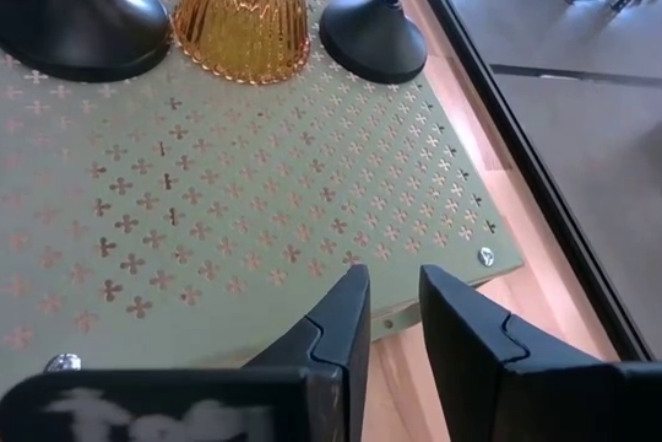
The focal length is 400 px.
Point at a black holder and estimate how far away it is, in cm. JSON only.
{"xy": [373, 42], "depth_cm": 22.4}
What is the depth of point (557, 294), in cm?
38.3
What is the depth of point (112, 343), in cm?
12.6
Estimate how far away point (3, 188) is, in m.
0.136
